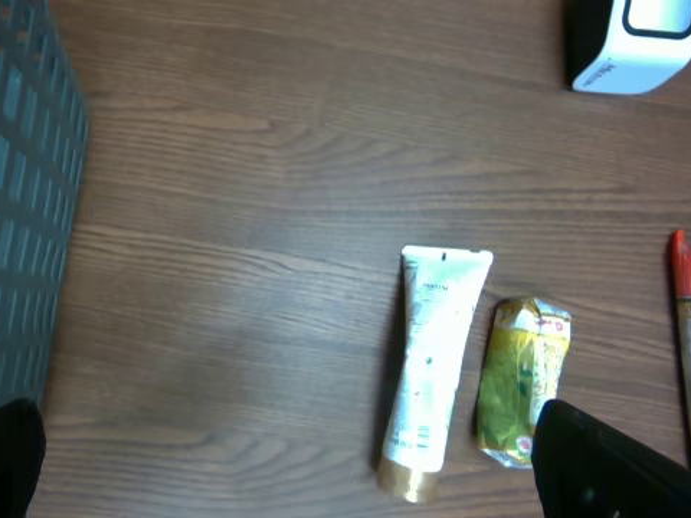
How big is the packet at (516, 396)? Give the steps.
Physical span ≈ 14.1 cm
Edge pixels: (501, 462), (539, 300)
Apparent span = √((539 - 501)² + (462 - 300)²) = 166 px
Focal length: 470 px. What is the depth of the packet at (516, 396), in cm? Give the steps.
Depth = focal length · physical span / apparent span = 470 · 14.1 / 166 = 39.9 cm
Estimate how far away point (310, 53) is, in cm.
44.7
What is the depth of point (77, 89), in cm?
33.8
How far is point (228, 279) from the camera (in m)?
0.414
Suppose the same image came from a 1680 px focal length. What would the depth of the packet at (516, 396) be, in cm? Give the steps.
Depth = focal length · physical span / apparent span = 1680 · 14.1 / 166 = 142.7 cm
